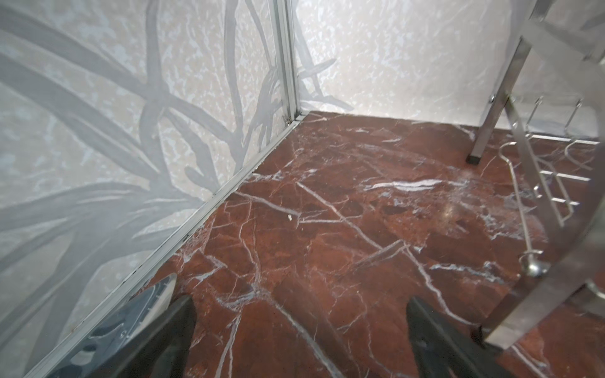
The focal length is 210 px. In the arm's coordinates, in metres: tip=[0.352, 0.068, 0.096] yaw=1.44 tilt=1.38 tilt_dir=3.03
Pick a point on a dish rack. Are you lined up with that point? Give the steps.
Dish rack: pixel (517, 312)
Spot straight below the gripper: (310, 371)
Error right in the picture ≈ 0.118 m
Error up in the picture ≈ 0.008 m
Picture right, in the arm's axes = (cos(yaw), sin(yaw)) = (cos(1.44), sin(1.44)) = (0.130, 0.991)
Picture up, in the arm's axes = (-sin(yaw), cos(yaw)) = (-0.991, 0.130)
Move = error right * picture right + error up * picture up = 0.118 * (0.130, 0.991) + 0.008 * (-0.991, 0.130) = (0.007, 0.118) m
New position = tip + move = (0.352, 0.068) + (0.007, 0.118) = (0.359, 0.186) m
Length of the move = sqrt(0.007^2 + 0.118^2) = 0.118 m
Lined up (within 0.02 m)? 0.118 >= 0.02, so no
